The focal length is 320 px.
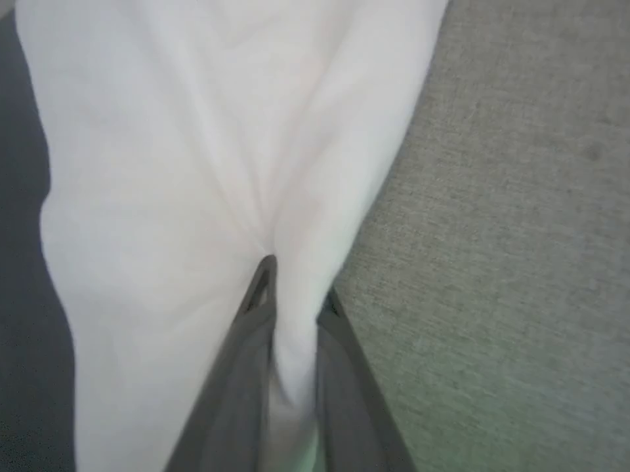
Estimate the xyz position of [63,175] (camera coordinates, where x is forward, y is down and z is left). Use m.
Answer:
(0.131, -0.027, 0.112)

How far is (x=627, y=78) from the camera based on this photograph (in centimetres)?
11.1

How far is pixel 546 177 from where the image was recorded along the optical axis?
0.346 feet

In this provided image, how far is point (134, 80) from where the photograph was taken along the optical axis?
0.13 m

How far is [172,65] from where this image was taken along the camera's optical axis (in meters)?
0.13

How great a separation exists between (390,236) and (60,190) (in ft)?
0.46

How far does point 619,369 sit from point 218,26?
0.567ft

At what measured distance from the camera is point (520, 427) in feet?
0.31

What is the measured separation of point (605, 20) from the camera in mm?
117

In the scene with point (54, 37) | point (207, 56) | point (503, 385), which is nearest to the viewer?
point (503, 385)

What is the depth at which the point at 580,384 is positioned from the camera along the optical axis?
9.4cm

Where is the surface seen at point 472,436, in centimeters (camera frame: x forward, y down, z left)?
(9.7, 5.8, -4.5)

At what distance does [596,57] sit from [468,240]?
0.260ft

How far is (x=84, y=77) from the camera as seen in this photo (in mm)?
139

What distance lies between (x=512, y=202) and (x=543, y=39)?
0.06 metres

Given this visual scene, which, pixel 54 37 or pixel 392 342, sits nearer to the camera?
pixel 392 342

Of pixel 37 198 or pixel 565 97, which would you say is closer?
pixel 565 97

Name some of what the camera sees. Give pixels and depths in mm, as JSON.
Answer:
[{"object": "white cloth", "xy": [173, 163], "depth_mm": 115}]
